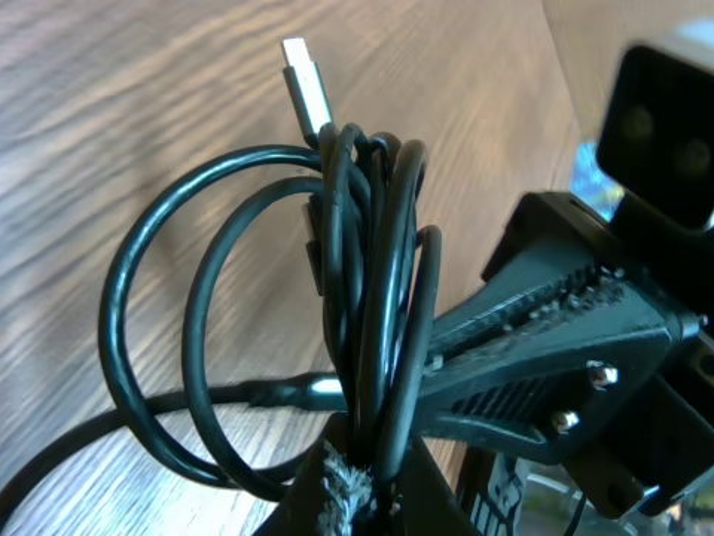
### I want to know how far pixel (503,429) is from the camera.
About 13.7 centimeters from the camera.

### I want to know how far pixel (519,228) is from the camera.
About 17.0 centimeters from the camera.

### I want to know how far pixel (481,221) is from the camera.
About 46.5 centimeters from the camera.

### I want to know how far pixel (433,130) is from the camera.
About 40.9 centimeters from the camera.

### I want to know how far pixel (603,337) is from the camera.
About 12.0 centimeters from the camera.

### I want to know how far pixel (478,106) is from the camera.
About 48.2 centimeters from the camera.

